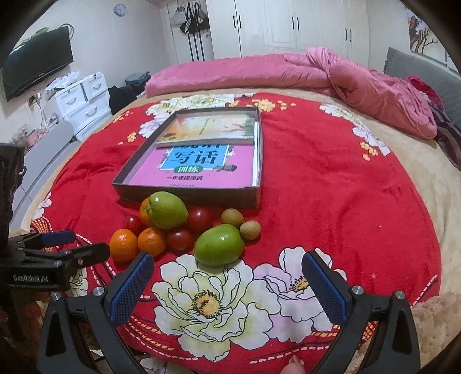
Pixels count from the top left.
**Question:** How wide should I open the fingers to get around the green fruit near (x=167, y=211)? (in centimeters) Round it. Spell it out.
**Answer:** four centimetres

